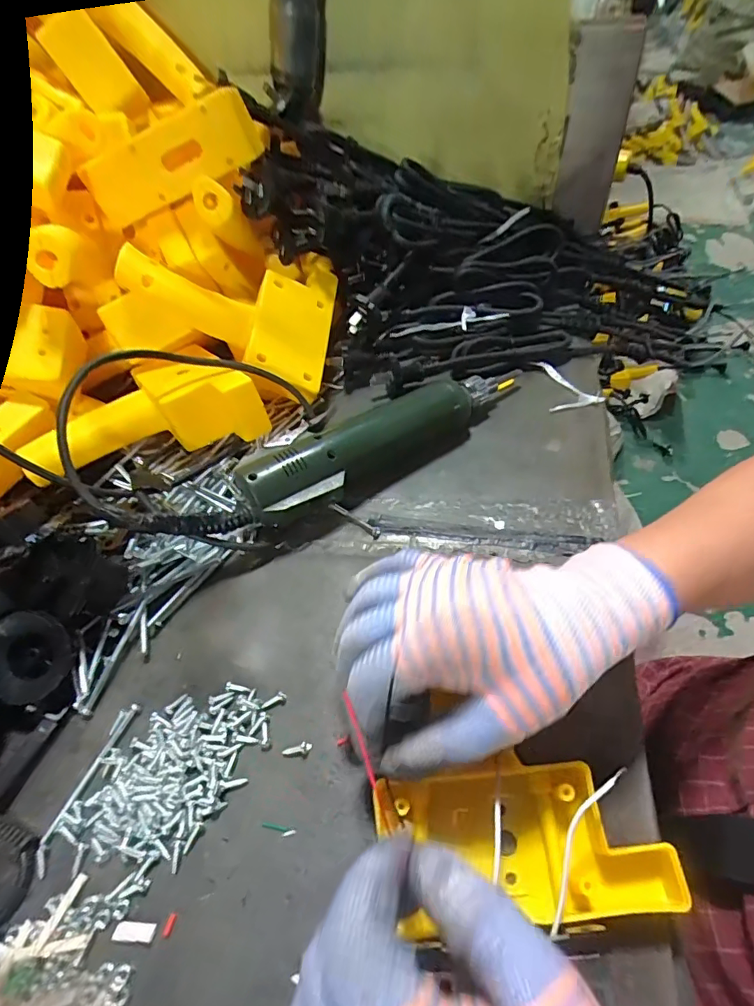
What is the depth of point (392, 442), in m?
0.35
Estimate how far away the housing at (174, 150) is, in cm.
37.1
